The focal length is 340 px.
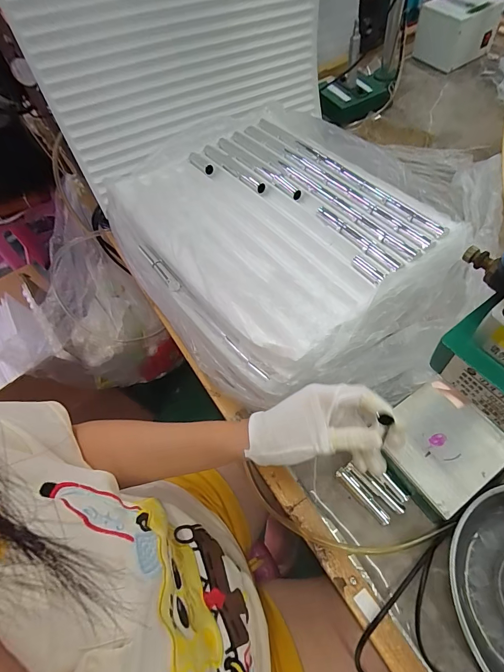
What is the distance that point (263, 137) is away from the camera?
24.21 inches

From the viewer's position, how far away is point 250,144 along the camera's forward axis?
0.61 m

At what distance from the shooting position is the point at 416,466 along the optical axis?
358 mm

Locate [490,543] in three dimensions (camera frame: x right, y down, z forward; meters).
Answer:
(0.263, 0.229, 0.336)

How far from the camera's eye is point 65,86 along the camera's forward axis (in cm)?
55.7

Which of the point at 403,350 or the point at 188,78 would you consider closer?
the point at 403,350

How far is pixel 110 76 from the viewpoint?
1.903 ft

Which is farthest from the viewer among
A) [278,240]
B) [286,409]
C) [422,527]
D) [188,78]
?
[188,78]

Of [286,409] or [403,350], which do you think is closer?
[286,409]

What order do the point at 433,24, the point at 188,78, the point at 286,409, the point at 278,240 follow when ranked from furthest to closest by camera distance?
the point at 433,24 > the point at 188,78 > the point at 278,240 > the point at 286,409

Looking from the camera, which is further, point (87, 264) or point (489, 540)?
point (87, 264)

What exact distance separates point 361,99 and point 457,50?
29.9cm

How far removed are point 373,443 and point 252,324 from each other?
0.18 meters

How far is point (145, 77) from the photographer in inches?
23.41

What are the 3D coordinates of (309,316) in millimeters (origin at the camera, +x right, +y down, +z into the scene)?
(65, -20, 366)

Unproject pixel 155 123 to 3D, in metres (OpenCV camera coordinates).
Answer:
(-0.163, -0.369, 0.645)

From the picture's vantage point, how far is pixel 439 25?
78.4cm

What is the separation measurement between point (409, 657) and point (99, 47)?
33.10 inches

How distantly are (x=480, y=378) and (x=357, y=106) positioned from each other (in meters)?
0.81

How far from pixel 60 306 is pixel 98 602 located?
0.71m

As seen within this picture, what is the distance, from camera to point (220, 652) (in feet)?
1.03

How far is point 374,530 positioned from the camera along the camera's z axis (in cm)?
37.2

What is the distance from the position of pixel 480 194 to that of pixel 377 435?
39.4cm
